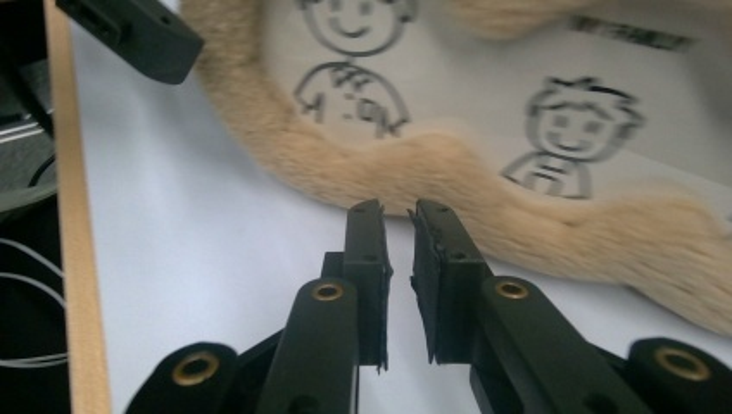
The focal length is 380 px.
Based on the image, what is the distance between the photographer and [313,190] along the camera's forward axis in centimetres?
17.2

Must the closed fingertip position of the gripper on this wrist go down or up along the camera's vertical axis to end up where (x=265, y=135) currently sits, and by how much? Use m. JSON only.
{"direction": "up", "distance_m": 0.038}

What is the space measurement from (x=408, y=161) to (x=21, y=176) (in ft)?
4.15

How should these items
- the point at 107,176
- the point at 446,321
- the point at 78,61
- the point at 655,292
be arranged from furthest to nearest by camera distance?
the point at 78,61 > the point at 107,176 > the point at 655,292 > the point at 446,321

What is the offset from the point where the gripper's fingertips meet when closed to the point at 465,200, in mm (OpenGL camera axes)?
(31, 9, -39)

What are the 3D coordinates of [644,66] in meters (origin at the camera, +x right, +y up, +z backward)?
(0.090, 0.045, -0.119)

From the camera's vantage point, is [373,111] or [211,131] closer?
[373,111]

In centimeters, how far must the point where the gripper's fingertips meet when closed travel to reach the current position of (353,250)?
3.5

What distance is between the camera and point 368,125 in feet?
0.52

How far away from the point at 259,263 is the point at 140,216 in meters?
0.06

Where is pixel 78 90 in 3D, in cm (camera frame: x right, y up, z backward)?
(-15.9, 6.4, -20.6)

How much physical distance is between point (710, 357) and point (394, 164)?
115mm

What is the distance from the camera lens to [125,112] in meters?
0.20

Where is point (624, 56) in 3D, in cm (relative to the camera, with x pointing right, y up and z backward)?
(8.3, 4.8, -11.9)

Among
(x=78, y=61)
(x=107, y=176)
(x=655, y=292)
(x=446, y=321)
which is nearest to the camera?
(x=446, y=321)

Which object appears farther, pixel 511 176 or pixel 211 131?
pixel 211 131

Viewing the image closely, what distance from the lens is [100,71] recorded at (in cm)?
21.4

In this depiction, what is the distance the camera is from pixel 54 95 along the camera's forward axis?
206 millimetres

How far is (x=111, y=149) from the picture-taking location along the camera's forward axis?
18.7cm

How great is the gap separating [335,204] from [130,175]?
0.332ft

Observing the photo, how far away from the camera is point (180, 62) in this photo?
0.13m

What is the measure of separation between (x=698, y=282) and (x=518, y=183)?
0.07 metres

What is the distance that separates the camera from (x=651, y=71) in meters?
0.12

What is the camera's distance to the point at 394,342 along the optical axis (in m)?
0.15

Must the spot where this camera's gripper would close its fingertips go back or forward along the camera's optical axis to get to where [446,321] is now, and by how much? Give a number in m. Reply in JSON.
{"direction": "back", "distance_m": 0.033}

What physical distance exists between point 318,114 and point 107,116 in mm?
121

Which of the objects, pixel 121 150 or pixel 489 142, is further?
pixel 121 150
